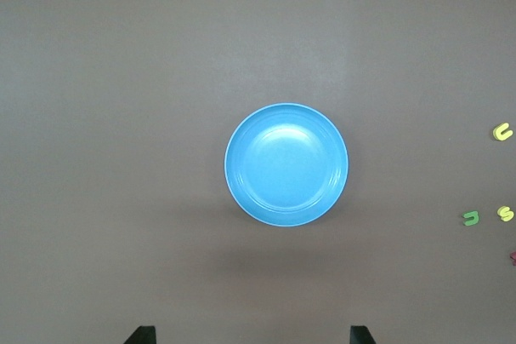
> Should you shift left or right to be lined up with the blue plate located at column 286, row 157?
right
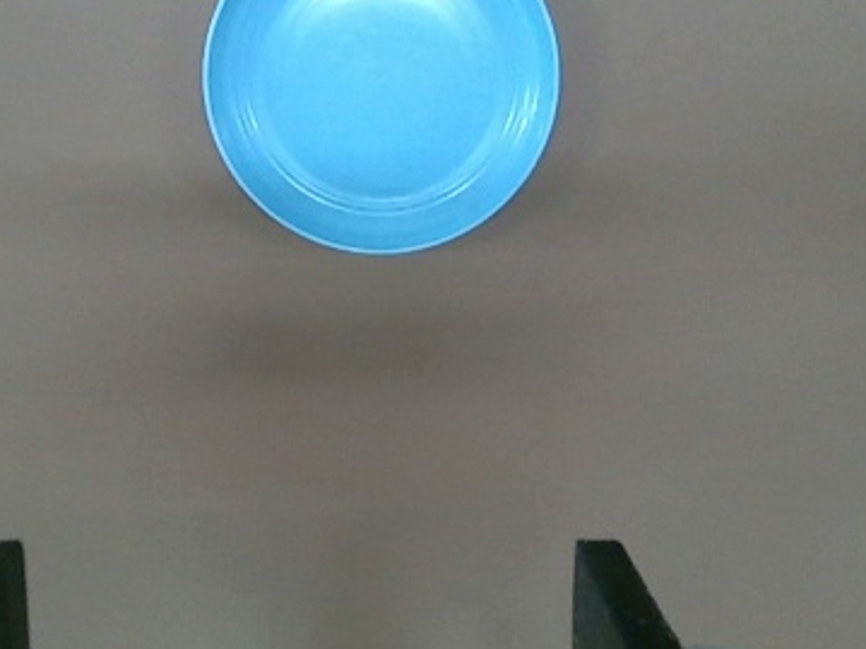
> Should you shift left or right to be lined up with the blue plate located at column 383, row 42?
right
